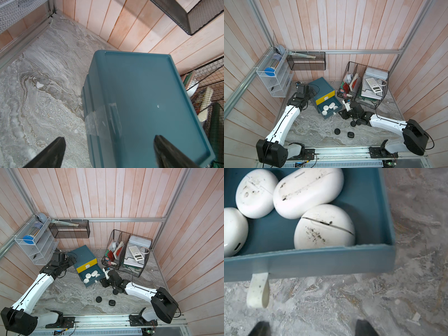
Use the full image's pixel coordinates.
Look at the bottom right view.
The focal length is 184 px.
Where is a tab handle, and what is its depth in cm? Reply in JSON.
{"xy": [258, 291], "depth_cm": 12.6}
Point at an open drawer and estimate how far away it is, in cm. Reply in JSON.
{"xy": [289, 262], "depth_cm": 10.8}
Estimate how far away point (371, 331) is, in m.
0.082
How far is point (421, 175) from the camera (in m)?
0.227
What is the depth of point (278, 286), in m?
0.248
